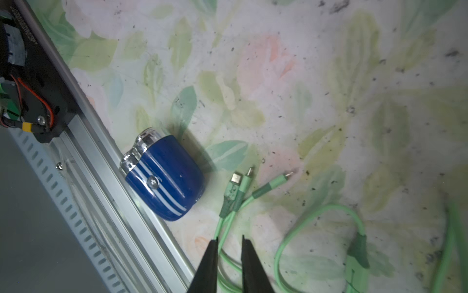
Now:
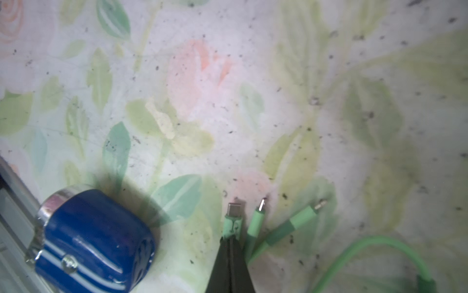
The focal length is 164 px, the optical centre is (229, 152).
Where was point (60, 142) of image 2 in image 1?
[136, 89]
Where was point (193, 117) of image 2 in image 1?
[253, 98]
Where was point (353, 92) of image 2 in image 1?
[381, 110]
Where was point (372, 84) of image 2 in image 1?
[397, 108]
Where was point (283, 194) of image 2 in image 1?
[306, 171]
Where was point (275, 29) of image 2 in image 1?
[338, 45]
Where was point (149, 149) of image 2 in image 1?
[211, 113]
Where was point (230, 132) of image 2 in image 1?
[279, 116]
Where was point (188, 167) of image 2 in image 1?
[240, 135]
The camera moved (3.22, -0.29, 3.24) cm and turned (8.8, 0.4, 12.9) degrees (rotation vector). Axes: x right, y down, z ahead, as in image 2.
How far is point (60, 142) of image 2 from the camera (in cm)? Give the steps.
Match in image 1: (136, 89)
Lens distortion: small
Without the rotation = (136, 89) rotated by (-8.8, -0.4, -12.9) degrees = (129, 137)
Shift in x = 129 − 60 = 69 px
Pixels from centre = 129 − 229 = -100 px
Depth = (focal length × move right − pixels from centre × move ahead) ÷ shift = (164 × 3.22 − (-100) × 3.24) ÷ 69 = (528.08 − (-324)) ÷ 69 = 852.08 ÷ 69 = 12.3 cm
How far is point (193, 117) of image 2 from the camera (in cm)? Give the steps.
Match in image 1: (253, 98)
Lens distortion: small
Without the rotation = (253, 98) rotated by (-8.8, -0.4, -12.9) degrees = (242, 121)
Shift in x = 242 − 193 = 49 px
Pixels from centre = 242 − 229 = 13 px
Depth = (focal length × move right − pixels from centre × move ahead) ÷ shift = (164 × 3.22 − 13 × 3.24) ÷ 49 = (528.08 − 42.12) ÷ 49 = 485.96 ÷ 49 = 9.9 cm
